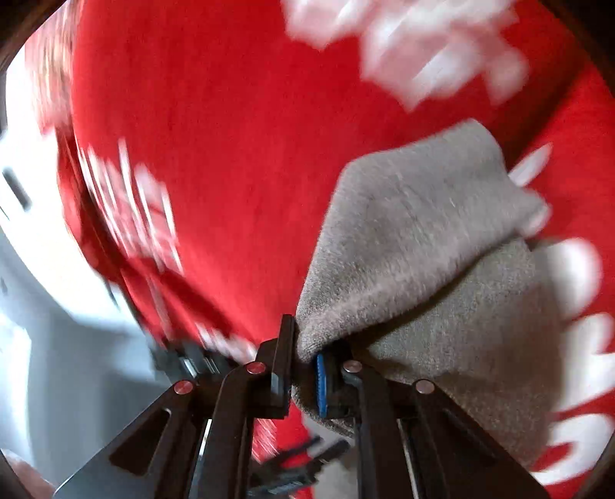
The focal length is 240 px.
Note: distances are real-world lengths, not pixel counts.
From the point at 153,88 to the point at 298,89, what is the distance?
158 mm

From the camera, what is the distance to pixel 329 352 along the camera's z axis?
0.296 feet

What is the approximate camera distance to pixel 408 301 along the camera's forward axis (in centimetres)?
10.2

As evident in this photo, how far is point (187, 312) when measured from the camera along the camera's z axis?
0.543m

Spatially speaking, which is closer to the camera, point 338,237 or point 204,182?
point 338,237

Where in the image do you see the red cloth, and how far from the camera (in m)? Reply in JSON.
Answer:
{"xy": [238, 115], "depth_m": 0.165}

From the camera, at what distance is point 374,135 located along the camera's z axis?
0.149 meters

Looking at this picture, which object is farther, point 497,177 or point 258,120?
point 258,120

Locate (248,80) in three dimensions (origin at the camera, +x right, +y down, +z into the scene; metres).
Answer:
(-0.042, -0.142, 0.142)

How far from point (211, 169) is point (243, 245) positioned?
101mm

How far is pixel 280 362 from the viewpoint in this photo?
8.4 cm

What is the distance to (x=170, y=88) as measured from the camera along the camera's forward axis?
0.155m

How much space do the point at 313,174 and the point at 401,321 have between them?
134 millimetres

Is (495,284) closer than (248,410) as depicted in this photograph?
No

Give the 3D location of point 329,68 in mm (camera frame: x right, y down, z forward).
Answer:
(19, -134, 123)

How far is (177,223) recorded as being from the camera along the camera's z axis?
291 millimetres

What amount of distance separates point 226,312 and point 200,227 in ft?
0.924

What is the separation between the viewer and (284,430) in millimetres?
534
